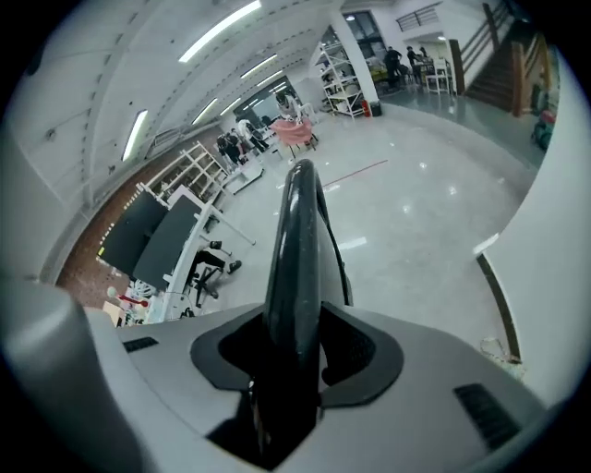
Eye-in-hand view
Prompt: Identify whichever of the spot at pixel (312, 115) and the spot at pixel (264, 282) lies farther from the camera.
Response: The spot at pixel (312, 115).

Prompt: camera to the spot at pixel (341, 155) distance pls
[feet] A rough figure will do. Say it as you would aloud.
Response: Seven feet.

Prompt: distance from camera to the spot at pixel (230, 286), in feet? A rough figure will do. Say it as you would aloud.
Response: Five feet.

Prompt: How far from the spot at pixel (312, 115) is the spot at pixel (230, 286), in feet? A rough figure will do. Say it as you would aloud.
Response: Eighteen feet.

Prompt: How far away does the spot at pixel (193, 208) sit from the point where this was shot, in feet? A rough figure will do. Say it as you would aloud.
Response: Four feet.

